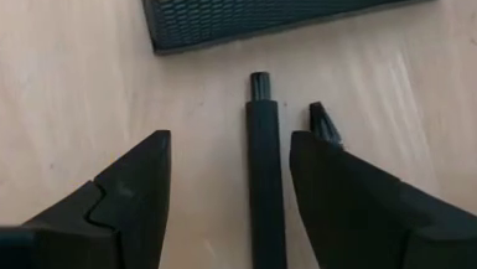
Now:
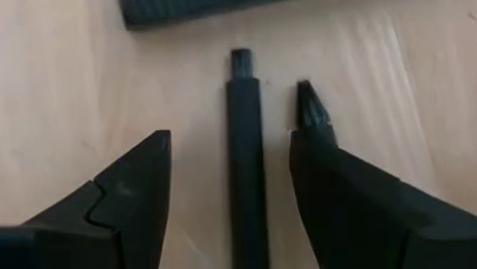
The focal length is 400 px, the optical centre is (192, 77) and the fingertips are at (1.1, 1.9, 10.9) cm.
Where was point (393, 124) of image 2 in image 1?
[401, 144]
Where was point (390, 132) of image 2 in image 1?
[399, 151]
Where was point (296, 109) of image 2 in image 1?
[309, 128]
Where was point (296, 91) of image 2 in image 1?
[309, 111]
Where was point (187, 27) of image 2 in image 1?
[211, 52]
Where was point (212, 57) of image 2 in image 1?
[233, 80]
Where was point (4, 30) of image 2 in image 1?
[43, 54]
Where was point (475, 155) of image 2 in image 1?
out of view
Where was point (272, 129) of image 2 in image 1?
[288, 146]
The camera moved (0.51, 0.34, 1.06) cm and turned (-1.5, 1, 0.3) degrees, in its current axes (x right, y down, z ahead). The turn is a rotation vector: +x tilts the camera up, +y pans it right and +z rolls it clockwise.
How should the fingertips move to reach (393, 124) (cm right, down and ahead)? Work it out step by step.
Same point in image 1: (401, 144)
Lens distortion: small
Without the rotation = (401, 144) rotated by (1.5, -1, -0.3) degrees = (392, 132)
Disparity in y = 132 − 124 = 8 px, too small to triangulate
Depth by eye ≈ 11.8 cm
Right of the camera = (x − centre x) × depth ÷ focal length = (393 − 192) × 11.8 ÷ 400 = 5.9 cm
Down from the camera = (y − centre y) × depth ÷ focal length = (124 − 77) × 11.8 ÷ 400 = 1.4 cm
Offset = (right, down, depth) − fingertips = (5.9, 1.4, 11.8) − (1.1, 1.9, 10.9) = (4.8, -0.5, 0.9) cm
Is that point where the fingertips would close? maybe
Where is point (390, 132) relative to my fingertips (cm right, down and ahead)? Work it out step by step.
Same point in image 1: (399, 151)
Lens distortion: small
Without the rotation = (399, 151) rotated by (1.5, -1, -0.3) degrees = (390, 139)
Disparity in y = 139 − 132 = 7 px, too small to triangulate
Depth by eye ≈ 11.7 cm
Right of the camera = (x − centre x) × depth ÷ focal length = (390 − 192) × 11.7 ÷ 400 = 5.8 cm
Down from the camera = (y − centre y) × depth ÷ focal length = (132 − 77) × 11.7 ÷ 400 = 1.6 cm
Offset = (right, down, depth) − fingertips = (5.8, 1.6, 11.7) − (1.1, 1.9, 10.9) = (4.7, -0.3, 0.8) cm
Is that point where the fingertips would close? maybe
